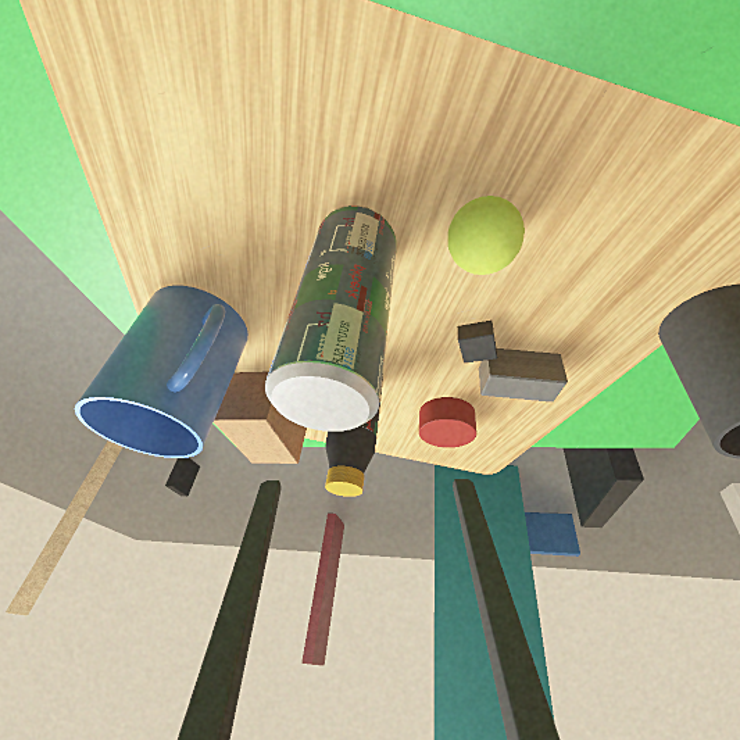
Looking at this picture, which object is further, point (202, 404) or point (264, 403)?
point (264, 403)

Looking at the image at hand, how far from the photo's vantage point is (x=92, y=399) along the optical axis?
23.9cm

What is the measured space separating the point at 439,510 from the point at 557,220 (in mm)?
2178

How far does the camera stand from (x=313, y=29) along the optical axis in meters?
0.174

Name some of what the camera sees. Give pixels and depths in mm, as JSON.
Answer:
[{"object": "can", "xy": [338, 325], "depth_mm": 167}, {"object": "ball", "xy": [486, 235], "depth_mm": 200}, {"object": "box", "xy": [258, 422], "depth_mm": 347}, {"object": "block", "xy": [476, 342], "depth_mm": 294}, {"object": "cylinder", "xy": [447, 422], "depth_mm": 370}, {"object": "bottle", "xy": [350, 457], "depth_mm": 296}]

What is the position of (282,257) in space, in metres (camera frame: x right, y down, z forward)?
(-0.063, -0.080, 0.272)

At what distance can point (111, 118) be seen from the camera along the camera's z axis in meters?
0.212

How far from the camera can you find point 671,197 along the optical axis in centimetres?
21.3

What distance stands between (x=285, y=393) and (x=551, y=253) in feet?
0.644

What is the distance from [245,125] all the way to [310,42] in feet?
0.177

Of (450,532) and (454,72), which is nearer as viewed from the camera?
(454,72)

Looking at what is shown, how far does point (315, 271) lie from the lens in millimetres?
196

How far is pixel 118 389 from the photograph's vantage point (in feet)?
0.784

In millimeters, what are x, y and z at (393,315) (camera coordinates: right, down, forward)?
(19, -43, 304)

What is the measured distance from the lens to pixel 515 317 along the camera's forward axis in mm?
292

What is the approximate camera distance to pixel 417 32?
17.1 cm

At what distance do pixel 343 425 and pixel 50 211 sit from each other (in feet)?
0.864

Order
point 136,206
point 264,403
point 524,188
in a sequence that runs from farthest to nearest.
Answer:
point 264,403, point 136,206, point 524,188
